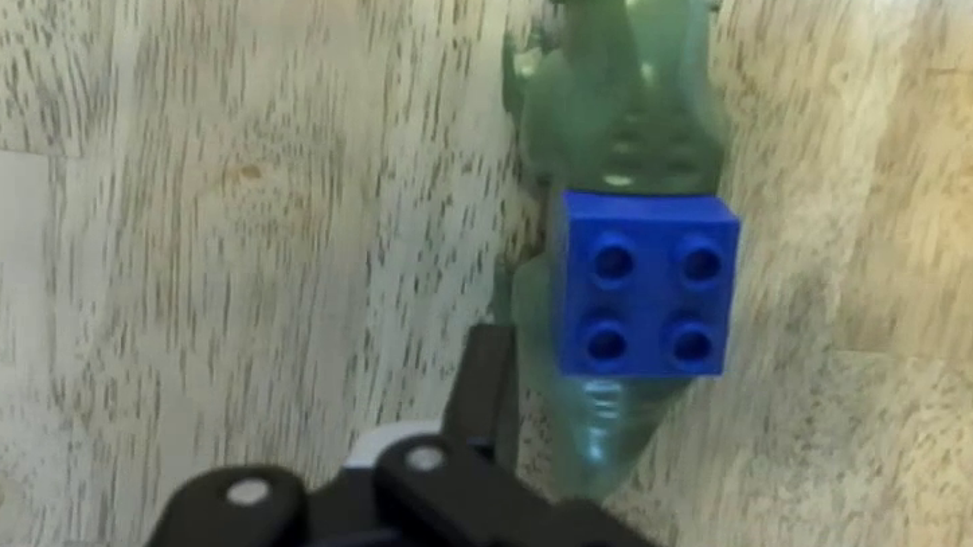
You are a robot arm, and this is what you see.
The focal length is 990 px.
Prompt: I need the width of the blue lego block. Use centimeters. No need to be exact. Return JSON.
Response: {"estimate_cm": 4}

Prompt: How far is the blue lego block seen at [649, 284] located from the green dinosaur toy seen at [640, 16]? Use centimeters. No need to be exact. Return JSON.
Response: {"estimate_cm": 5}

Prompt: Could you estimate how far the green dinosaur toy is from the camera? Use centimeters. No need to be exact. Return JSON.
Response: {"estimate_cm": 19}

